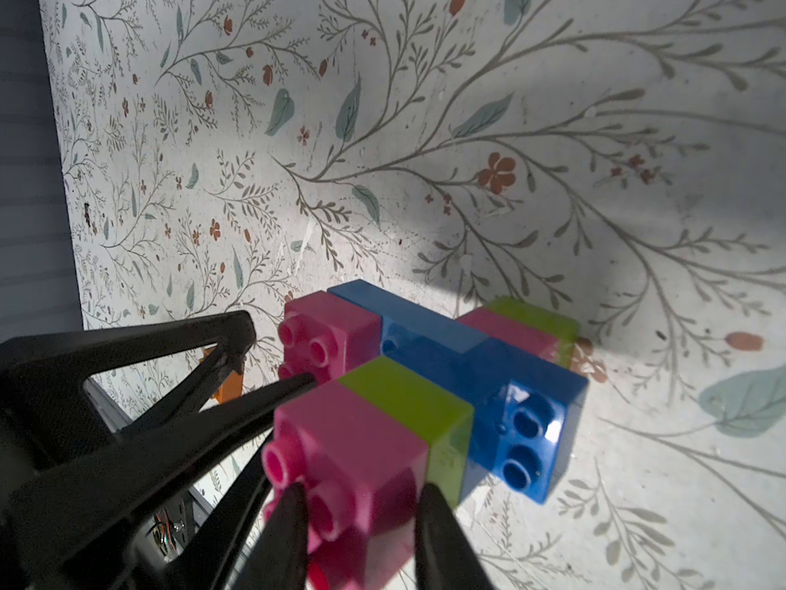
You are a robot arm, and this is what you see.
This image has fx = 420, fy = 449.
vertical error from the tool axis to the pink brick seen at (356, 451), wrist view (mm; count up as positive): +16
end effector lateral offset to the pink brick seen at (356, 451) (mm; positive means right): -3
